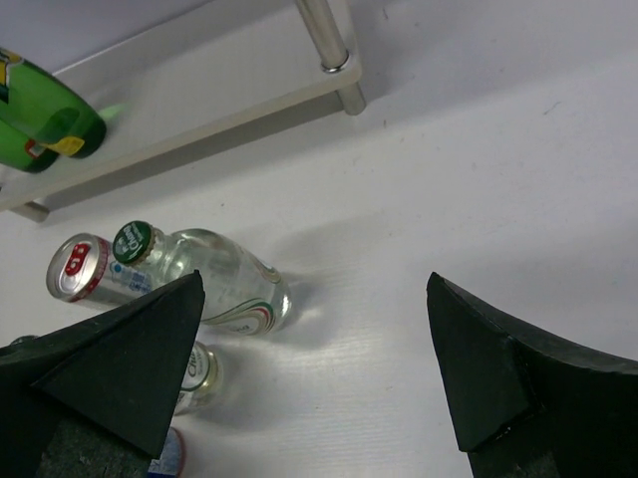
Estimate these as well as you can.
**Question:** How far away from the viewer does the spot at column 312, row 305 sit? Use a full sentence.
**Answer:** The spot at column 312, row 305 is at a depth of 35.3 centimetres.

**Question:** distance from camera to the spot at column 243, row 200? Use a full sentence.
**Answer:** The distance from the camera to the spot at column 243, row 200 is 42.5 centimetres.

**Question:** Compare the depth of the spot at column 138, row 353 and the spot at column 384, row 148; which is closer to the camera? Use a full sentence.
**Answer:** Comparing the spot at column 138, row 353 and the spot at column 384, row 148, the smaller distance from the camera belongs to the spot at column 138, row 353.

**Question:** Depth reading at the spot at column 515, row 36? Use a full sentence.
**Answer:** The distance from the camera to the spot at column 515, row 36 is 38.5 centimetres.

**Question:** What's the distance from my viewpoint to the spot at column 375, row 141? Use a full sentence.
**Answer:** The estimated depth of the spot at column 375, row 141 from the camera is 39.5 centimetres.

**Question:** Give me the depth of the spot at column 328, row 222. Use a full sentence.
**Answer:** The z-distance from the camera to the spot at column 328, row 222 is 37.9 centimetres.

